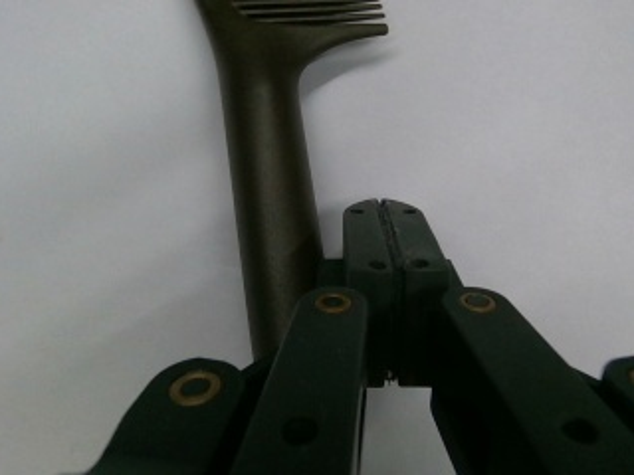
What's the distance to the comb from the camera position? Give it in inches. 3.9
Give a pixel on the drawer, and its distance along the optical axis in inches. Not in this picture
